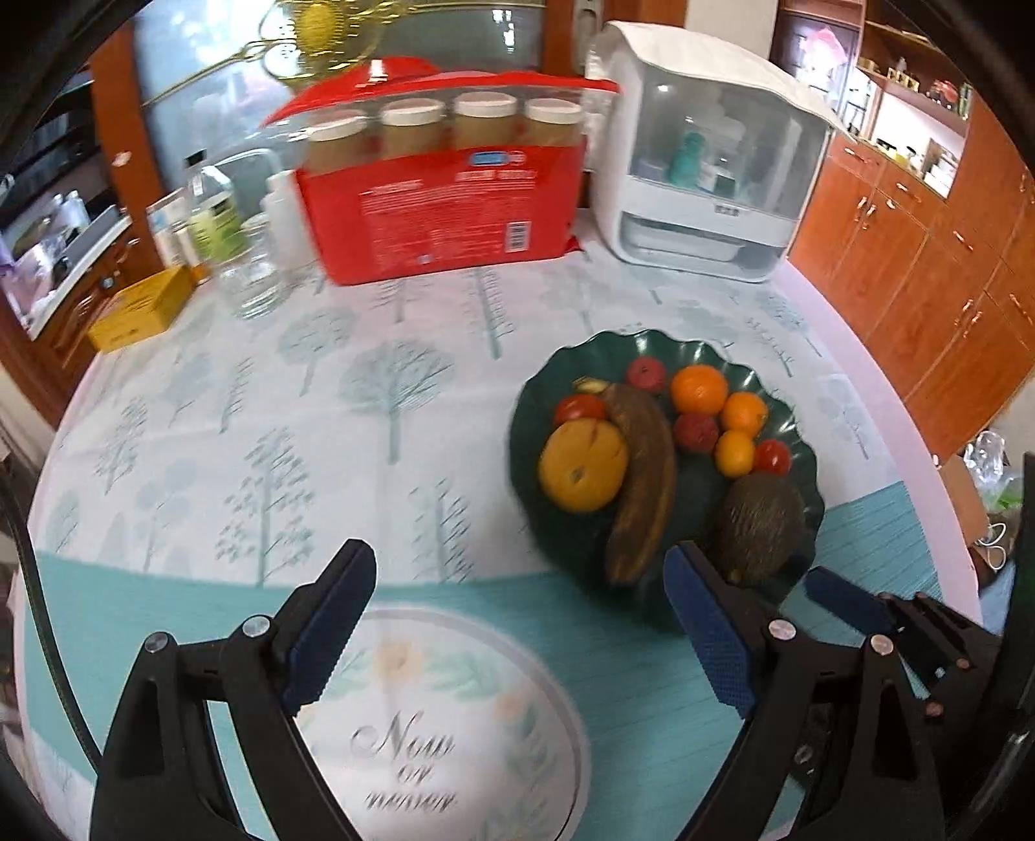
Operator: Which vertical edge of the frame is the closest one to the brown oval fruit at pixel (764,524), left or right?
Robot: right
Operator: If a strip of tape covers one side edge of the picture far enough to hide the brown oval fruit at pixel (764,524) but not the yellow-orange fruit at pixel (583,463), which edge is it on: right or left?
Robot: right
